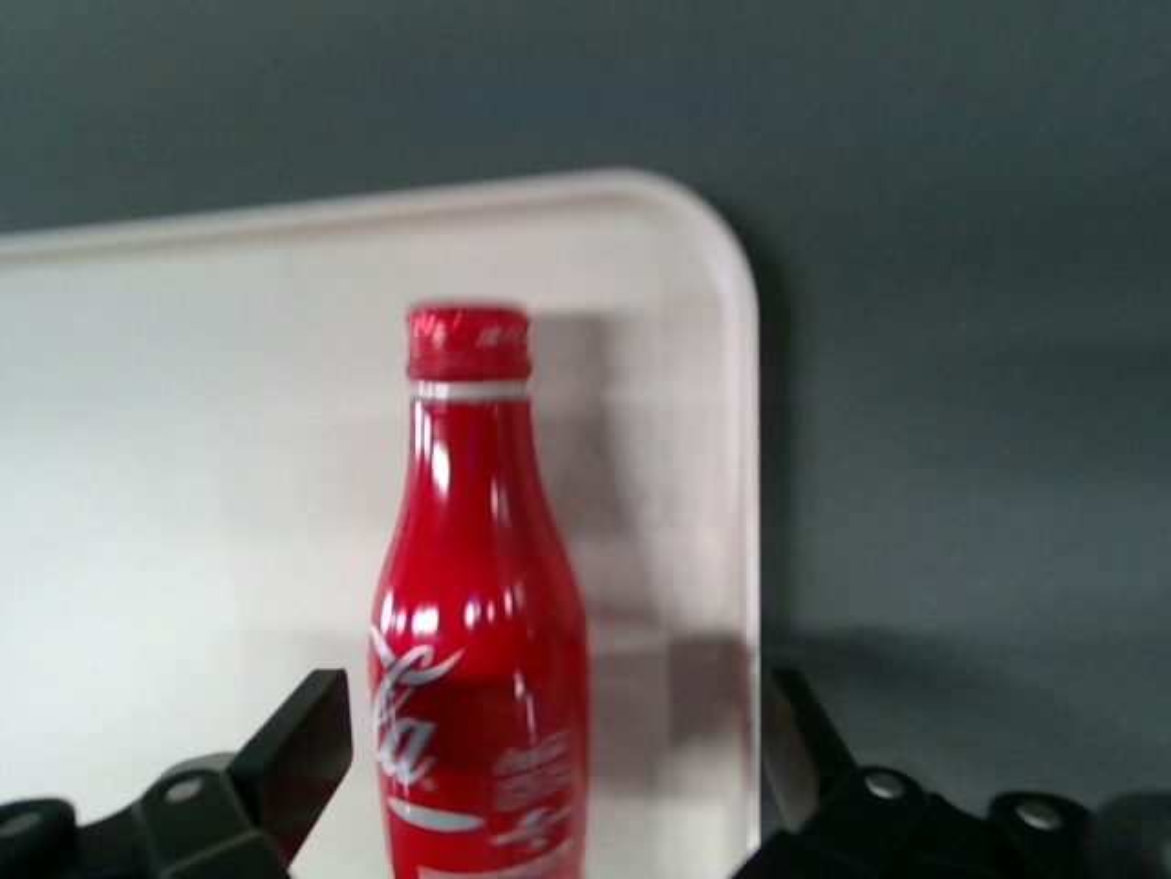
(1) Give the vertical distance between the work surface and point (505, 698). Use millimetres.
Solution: 48
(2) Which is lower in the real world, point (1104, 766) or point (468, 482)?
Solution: point (1104, 766)
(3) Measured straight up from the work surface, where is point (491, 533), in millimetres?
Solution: 40
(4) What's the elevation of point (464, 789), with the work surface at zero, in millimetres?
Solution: 53
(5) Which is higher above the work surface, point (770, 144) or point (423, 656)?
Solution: point (423, 656)
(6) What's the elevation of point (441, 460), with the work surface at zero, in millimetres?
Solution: 39
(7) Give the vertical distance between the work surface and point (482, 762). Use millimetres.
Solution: 51
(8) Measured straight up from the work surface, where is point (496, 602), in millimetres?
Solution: 45
